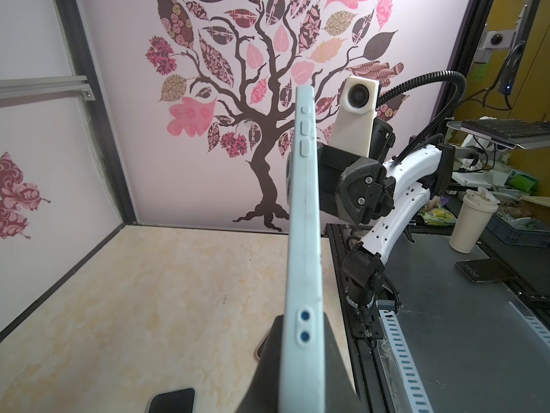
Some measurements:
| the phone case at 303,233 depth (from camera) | 8 cm |
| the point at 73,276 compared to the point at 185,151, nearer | The point at 73,276 |
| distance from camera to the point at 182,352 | 50 cm |
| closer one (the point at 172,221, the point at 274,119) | The point at 274,119 |
